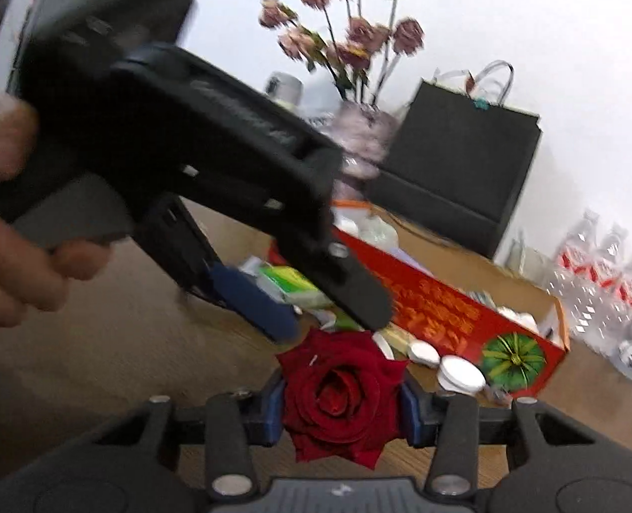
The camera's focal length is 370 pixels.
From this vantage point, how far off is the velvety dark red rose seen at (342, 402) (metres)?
0.104 meters
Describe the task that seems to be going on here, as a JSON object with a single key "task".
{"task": "holding a flower head between the jaws of a gripper, possibly while handing it over to or from another hand-held gripper"}
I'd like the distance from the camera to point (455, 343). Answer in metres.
0.311 meters
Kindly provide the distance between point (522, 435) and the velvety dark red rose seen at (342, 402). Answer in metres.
0.054 meters
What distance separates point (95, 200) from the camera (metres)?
0.103 meters
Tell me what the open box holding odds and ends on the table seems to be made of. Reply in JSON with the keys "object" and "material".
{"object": "open box", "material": "cardboard"}
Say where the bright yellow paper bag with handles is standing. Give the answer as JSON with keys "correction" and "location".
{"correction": "the bag with handles is black, not bright yellow", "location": "behind the open box, against the white wall, to the right of the vase of flowers"}
